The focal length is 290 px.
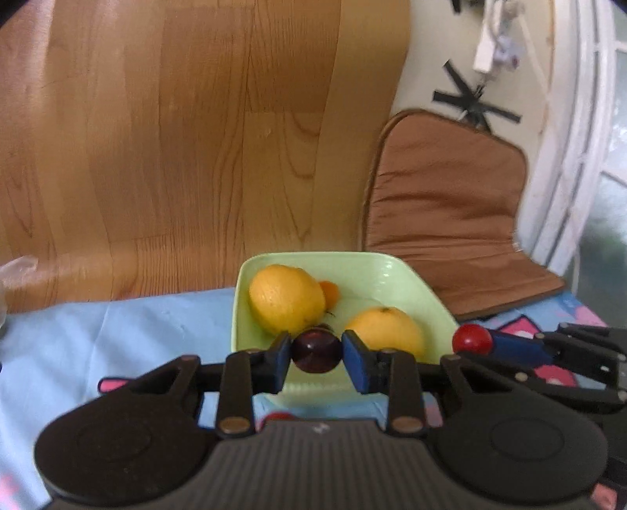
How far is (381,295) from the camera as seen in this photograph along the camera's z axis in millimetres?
319

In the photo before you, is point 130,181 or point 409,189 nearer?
point 130,181

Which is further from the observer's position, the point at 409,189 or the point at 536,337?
the point at 409,189

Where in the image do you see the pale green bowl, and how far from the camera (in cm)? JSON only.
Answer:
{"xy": [386, 264], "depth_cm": 31.4}

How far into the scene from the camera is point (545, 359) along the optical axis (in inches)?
5.24

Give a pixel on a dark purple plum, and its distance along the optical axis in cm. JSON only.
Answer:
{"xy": [316, 350], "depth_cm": 14.6}

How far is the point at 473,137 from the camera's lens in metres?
0.37

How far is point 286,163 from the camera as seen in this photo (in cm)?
32.3

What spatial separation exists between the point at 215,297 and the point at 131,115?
0.724 ft

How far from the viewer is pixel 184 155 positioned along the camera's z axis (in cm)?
27.0

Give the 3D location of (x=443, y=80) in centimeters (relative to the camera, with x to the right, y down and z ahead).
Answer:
(17.1, -26.6, 32.2)

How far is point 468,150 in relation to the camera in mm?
376

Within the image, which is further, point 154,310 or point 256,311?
point 154,310

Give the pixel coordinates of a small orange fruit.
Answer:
(330,292)

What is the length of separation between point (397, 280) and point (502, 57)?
34.2 cm

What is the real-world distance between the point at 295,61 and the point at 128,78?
0.568 ft

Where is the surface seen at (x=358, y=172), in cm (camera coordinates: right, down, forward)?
(4.9, -12.5, 36.2)

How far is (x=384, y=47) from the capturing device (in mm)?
251

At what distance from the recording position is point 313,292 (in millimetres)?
243

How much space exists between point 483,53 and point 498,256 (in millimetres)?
339
